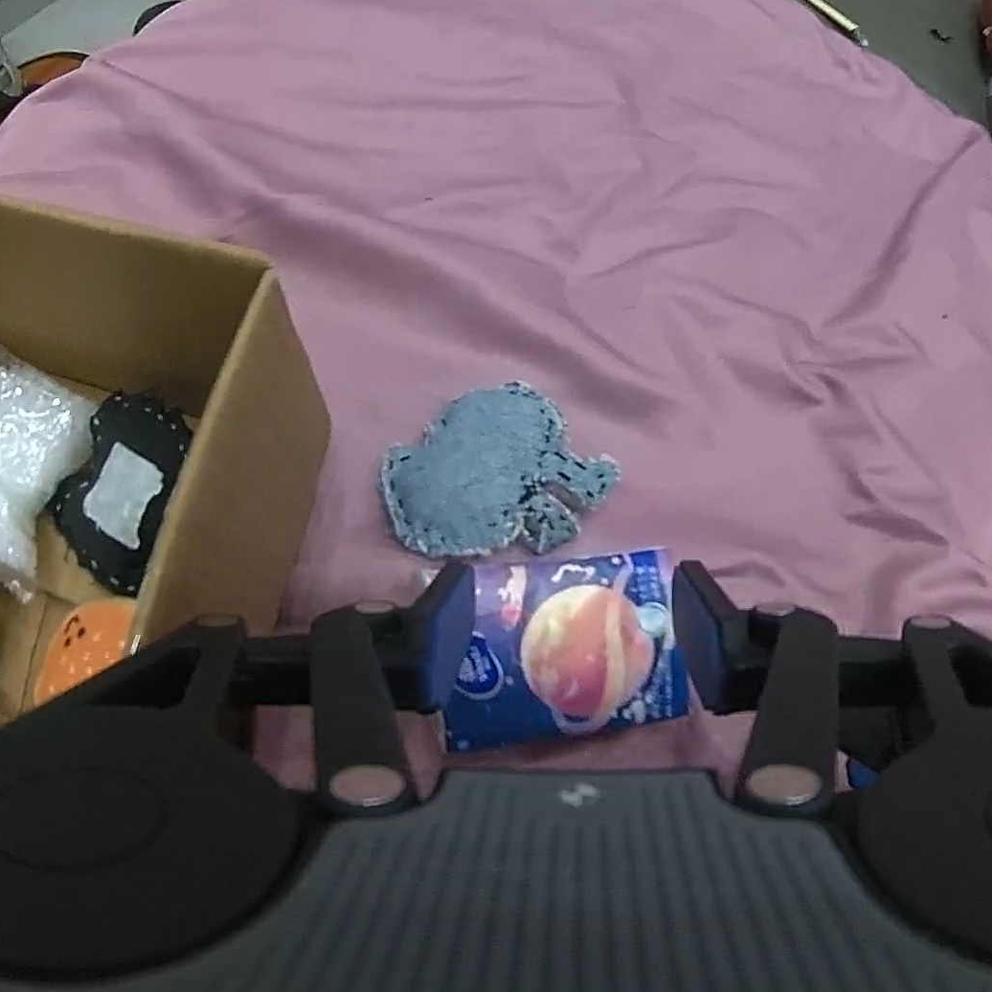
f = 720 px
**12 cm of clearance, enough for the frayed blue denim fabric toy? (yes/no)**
Yes.

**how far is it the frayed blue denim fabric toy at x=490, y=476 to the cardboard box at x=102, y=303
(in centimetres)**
11.9

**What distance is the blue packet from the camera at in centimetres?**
18.6

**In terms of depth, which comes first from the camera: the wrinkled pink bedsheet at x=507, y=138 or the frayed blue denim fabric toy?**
frayed blue denim fabric toy

